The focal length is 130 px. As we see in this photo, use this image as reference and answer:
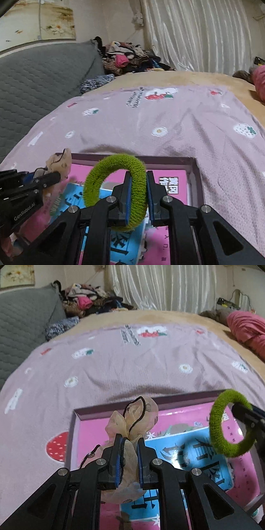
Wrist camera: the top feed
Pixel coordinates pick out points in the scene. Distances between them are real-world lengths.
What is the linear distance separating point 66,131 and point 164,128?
31.2cm

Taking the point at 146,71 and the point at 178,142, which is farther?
the point at 146,71

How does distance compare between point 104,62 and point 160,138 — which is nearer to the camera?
point 160,138

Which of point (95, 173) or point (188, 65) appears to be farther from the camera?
point (188, 65)

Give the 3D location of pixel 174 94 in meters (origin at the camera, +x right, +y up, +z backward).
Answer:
(0.171, 0.162, -0.486)

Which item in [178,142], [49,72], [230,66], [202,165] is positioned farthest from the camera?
[230,66]

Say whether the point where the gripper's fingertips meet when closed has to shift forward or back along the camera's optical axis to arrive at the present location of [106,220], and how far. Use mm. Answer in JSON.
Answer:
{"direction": "back", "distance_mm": 72}

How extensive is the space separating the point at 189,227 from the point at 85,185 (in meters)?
0.109

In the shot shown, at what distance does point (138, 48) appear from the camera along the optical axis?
1587 mm

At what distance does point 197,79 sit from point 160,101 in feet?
1.714

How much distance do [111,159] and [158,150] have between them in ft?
0.441

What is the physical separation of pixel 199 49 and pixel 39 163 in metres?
2.500

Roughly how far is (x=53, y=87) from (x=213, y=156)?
39.01 inches

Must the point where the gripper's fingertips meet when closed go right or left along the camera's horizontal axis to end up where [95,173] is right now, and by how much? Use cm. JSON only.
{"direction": "left", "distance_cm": 4.8}

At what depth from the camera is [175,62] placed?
180.4 cm

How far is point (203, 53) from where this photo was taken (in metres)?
1.636

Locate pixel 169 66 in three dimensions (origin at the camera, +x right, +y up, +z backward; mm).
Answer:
(538, 1019, -1667)

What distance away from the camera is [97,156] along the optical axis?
0.234 m

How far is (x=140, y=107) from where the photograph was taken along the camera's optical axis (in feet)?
1.365

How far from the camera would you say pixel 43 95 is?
0.667m

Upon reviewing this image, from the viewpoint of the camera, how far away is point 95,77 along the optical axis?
47.96 inches

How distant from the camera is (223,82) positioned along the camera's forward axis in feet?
2.203

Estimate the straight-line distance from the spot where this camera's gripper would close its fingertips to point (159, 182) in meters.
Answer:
0.075

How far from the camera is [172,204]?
63 millimetres

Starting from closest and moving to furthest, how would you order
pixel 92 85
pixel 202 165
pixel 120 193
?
pixel 120 193 → pixel 202 165 → pixel 92 85

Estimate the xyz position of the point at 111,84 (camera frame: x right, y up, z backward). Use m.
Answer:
(-0.188, 0.419, -1.017)

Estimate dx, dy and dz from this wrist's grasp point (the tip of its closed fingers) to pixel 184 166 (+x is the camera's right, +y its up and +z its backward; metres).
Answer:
(0.077, -0.008, -0.062)
